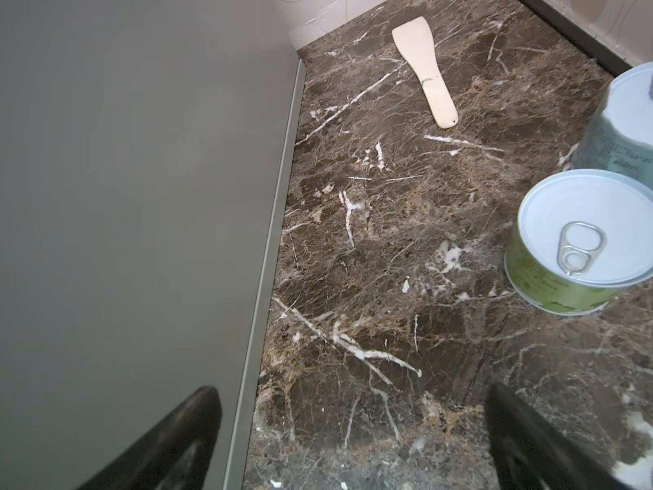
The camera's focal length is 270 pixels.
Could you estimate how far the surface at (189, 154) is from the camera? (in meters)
I'd estimate 0.229 m.
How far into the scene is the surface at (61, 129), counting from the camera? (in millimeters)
Maybe 155 mm.
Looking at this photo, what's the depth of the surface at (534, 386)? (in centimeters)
It's about 17.9 cm away.
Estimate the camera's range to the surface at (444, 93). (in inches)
The camera is 12.3 in from the surface at (444, 93).
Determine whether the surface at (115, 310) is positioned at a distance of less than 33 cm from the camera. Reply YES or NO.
YES
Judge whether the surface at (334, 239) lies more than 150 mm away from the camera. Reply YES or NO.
YES
